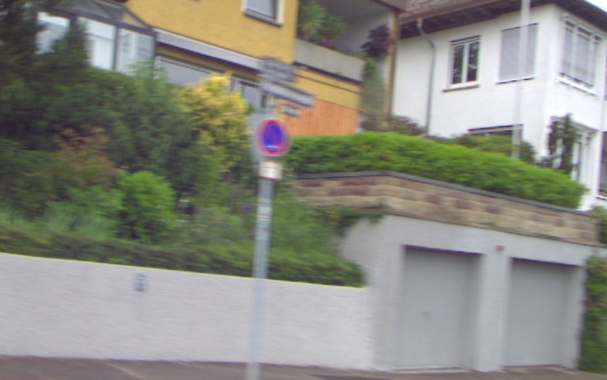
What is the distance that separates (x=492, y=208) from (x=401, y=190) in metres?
2.61

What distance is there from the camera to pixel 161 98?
37.4 feet

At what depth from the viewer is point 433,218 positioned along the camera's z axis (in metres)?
12.9

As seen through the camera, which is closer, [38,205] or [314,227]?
[38,205]

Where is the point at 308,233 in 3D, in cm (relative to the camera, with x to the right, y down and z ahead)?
(5, 67, 1196)

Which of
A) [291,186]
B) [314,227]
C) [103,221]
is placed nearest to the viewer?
[103,221]

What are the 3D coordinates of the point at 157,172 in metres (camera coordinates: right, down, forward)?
(-2.20, -0.25, 11.04)

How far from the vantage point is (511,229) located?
14710 millimetres

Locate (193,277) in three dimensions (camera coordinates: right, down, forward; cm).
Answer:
(-145, 111, 973)

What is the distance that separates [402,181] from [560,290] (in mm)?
5893

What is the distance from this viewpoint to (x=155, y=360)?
9.07 meters

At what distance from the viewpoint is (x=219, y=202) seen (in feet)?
38.9

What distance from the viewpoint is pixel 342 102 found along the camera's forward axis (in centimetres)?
2052

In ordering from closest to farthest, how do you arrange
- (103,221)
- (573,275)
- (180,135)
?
(103,221) < (180,135) < (573,275)

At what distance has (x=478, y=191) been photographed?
13.9 meters

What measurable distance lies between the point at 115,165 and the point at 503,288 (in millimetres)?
7842

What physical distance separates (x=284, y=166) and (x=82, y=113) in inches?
210

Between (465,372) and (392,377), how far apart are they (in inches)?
97.7

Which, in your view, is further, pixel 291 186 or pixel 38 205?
pixel 291 186

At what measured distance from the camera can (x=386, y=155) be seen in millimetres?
12768

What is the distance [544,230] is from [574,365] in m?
3.05

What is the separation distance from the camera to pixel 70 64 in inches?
344
